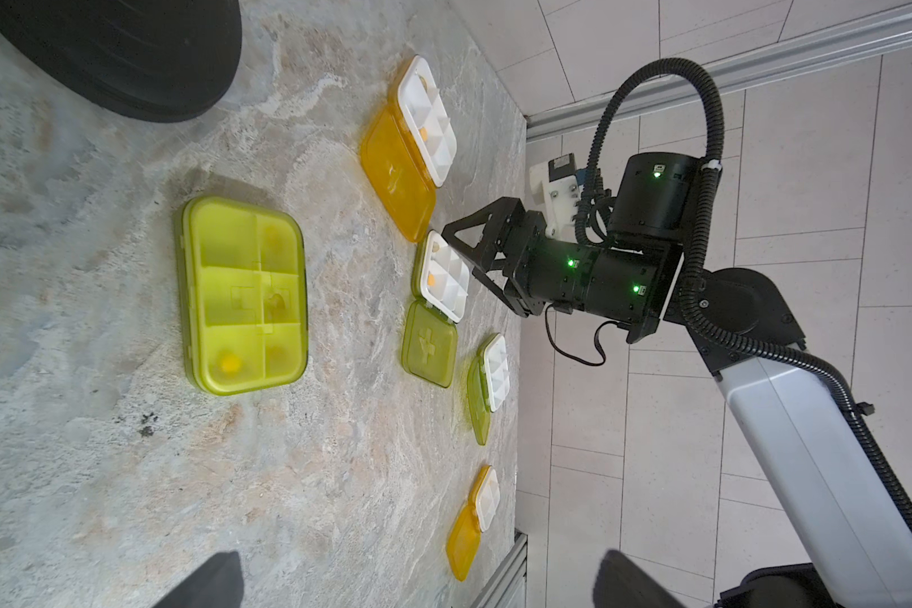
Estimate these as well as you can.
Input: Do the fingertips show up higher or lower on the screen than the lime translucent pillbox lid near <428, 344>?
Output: lower
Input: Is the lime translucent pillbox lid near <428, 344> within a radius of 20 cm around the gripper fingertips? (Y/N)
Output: N
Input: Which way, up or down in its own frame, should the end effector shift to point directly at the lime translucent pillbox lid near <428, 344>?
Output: down
